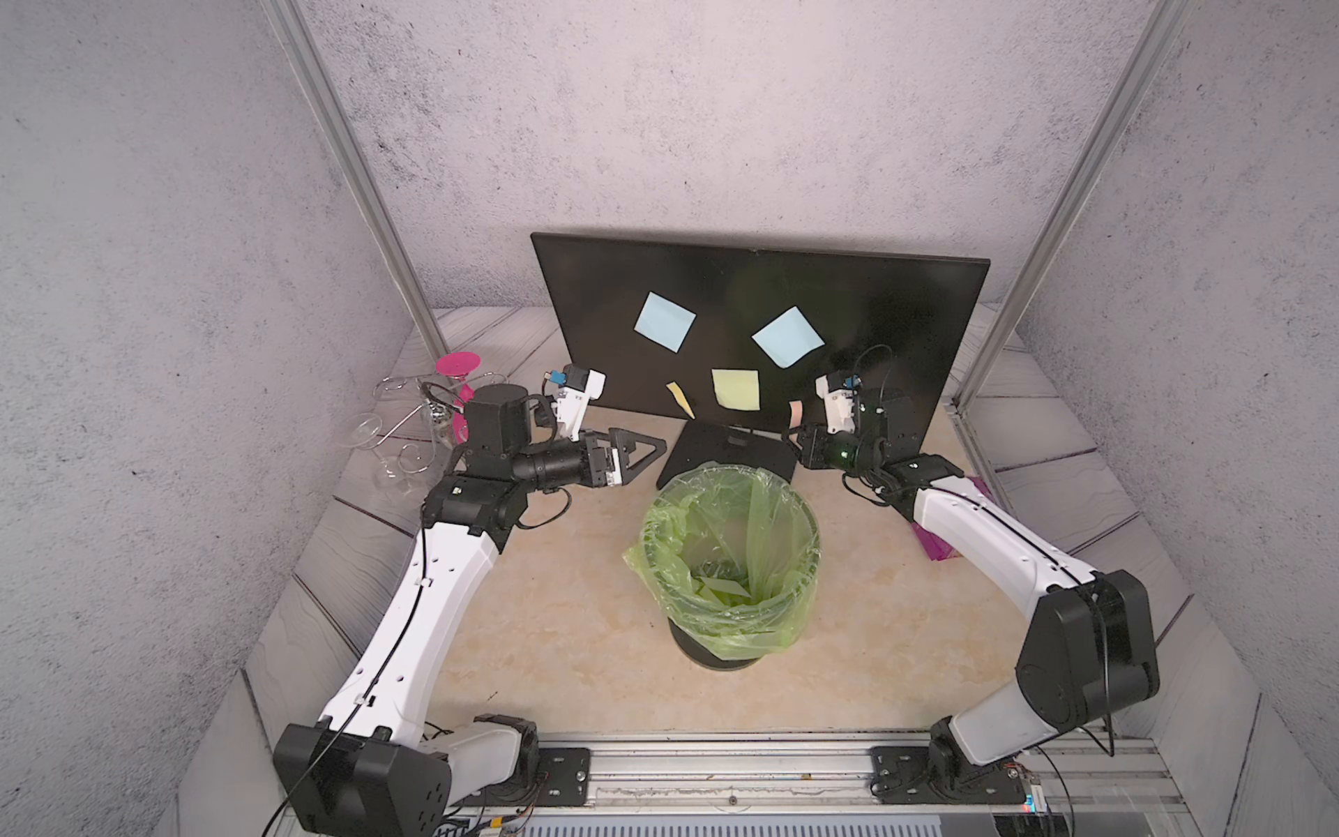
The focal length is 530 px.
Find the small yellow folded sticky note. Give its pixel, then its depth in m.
(676, 391), 0.921 m
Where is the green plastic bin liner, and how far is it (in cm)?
(731, 553), 87.5 cm
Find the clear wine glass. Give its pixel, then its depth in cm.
(412, 457), 77.9 cm
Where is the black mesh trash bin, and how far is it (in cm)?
(730, 664), 84.8 cm
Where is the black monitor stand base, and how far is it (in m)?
(702, 443), 1.141 m
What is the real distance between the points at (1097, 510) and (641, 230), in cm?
91.6
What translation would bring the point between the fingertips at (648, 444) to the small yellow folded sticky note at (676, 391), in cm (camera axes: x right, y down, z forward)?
3.1, -9.1, 23.3
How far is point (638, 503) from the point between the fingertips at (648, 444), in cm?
9.6
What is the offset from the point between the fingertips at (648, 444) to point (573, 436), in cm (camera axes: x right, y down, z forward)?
-8.3, -1.0, -7.2
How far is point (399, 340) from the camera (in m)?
1.01
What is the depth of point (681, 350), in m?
0.83
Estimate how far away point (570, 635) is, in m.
0.88
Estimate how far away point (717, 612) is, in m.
0.62
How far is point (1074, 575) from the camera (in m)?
0.47
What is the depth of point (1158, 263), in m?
0.76
